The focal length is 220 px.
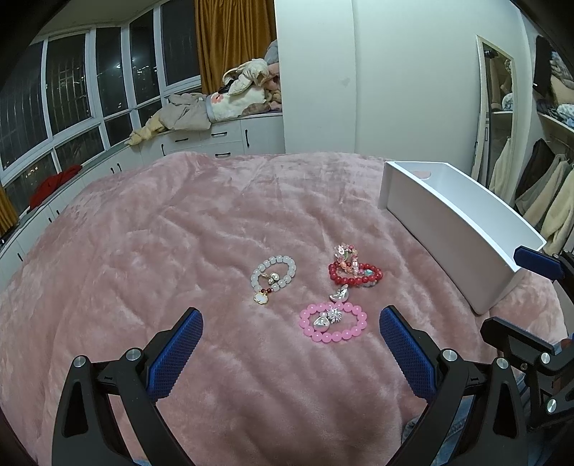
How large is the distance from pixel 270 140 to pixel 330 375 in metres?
1.507

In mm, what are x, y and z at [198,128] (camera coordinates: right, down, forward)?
(-656, -869, 1341)

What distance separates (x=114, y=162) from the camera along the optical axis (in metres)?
1.300

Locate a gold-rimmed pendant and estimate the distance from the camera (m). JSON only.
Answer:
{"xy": [261, 298], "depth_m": 0.278}

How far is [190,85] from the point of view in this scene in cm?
159.8

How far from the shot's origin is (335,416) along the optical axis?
163mm

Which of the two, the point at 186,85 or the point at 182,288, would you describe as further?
the point at 186,85

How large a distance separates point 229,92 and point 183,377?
5.096 ft

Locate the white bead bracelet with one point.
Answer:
(274, 274)

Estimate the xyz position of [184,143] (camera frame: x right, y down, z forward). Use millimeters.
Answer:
(-836, -834, 1483)

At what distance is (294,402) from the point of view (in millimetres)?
177

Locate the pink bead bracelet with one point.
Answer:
[334,323]

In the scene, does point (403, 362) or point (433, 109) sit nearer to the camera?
point (403, 362)

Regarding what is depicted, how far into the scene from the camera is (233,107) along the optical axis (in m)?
1.249

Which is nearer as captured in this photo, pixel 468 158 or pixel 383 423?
pixel 383 423

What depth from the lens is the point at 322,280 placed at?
0.297m

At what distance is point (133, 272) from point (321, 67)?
3.691ft

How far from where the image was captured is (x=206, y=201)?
0.441 meters

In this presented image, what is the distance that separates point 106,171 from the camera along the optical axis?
4.035ft

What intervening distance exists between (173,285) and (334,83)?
3.617 feet

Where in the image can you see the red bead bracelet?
(355,274)
